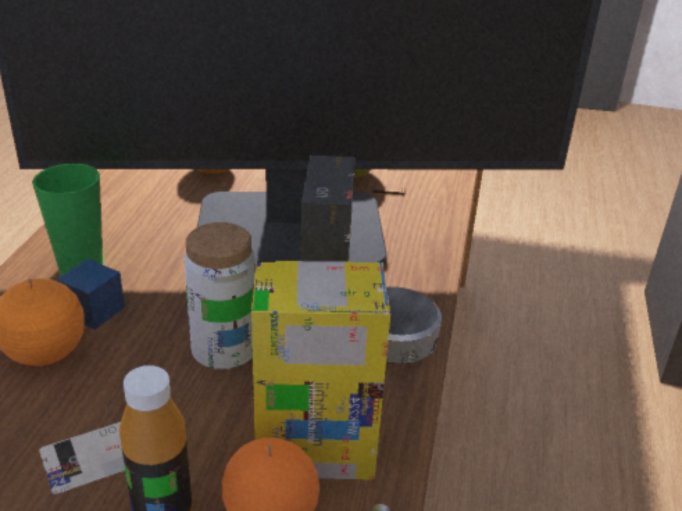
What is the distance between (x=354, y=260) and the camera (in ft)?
2.87

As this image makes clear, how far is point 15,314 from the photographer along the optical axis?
2.209ft

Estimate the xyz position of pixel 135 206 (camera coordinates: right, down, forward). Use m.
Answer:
(-0.260, -0.063, 0.978)

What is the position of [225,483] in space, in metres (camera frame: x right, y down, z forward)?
(-0.083, 0.164, 0.556)

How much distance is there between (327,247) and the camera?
2.139ft

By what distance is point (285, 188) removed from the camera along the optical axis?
0.91 m

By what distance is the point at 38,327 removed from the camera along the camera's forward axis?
0.67 metres

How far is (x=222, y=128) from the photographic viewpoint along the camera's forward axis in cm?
85.8

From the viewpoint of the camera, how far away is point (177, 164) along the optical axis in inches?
34.57

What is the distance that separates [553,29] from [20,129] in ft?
1.88

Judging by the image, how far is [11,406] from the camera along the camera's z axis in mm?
672
